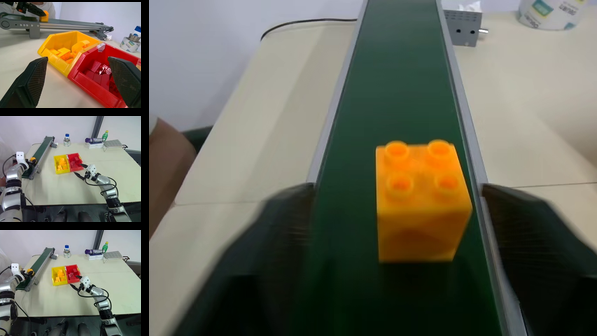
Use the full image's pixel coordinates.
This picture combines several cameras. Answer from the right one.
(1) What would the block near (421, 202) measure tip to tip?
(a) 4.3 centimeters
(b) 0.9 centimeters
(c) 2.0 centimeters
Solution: a
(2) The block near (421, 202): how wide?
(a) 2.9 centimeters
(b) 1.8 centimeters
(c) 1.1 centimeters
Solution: a
